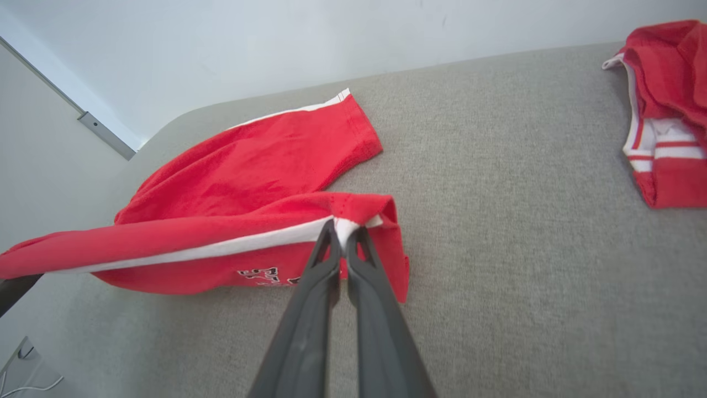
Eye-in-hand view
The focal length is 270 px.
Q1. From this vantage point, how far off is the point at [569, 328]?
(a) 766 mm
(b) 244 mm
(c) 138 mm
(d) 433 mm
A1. (c)

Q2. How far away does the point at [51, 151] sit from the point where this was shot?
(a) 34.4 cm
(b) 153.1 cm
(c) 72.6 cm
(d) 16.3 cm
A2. (c)

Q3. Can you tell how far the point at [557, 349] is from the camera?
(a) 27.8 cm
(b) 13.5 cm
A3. (b)

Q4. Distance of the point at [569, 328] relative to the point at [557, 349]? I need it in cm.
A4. 1.3 cm

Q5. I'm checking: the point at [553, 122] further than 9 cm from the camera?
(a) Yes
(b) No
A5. (a)

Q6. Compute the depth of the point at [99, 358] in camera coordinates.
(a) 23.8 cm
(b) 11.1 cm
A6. (a)

